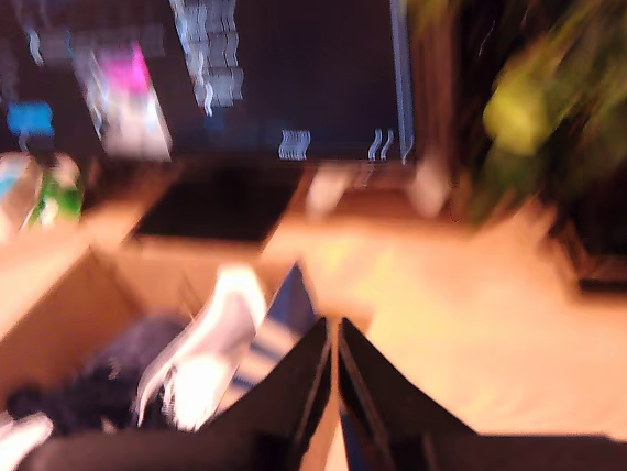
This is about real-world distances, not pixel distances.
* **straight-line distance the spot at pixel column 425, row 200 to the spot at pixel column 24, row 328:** 38.5 cm.
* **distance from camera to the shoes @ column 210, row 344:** 31.0 cm.
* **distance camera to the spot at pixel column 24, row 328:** 36.2 cm.
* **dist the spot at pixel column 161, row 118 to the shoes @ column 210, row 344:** 26.0 cm.
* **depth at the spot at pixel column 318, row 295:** 47.1 cm.
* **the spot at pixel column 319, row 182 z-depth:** 56.6 cm.
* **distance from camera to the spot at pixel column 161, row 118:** 47.9 cm.
